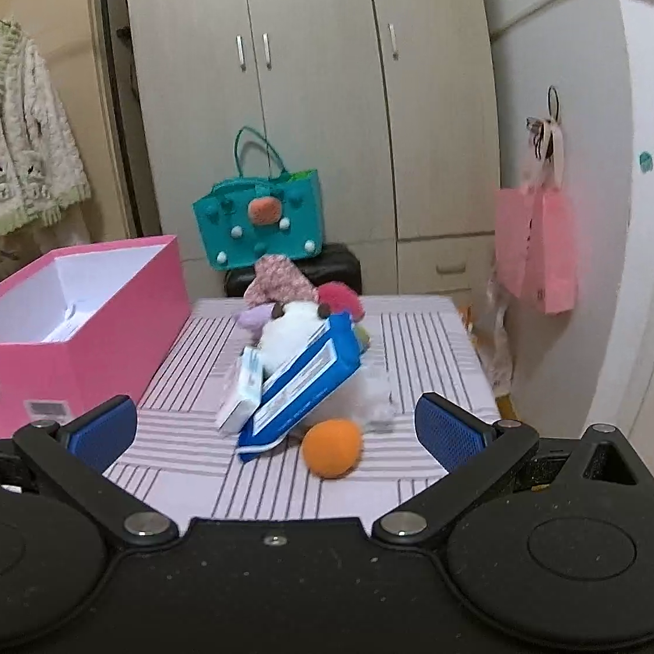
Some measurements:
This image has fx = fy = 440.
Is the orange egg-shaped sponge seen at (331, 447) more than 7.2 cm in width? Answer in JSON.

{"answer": false}

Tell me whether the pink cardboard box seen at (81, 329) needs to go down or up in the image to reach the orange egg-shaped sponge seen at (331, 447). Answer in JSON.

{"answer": "down"}

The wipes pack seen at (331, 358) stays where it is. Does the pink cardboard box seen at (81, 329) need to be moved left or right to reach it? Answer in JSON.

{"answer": "right"}

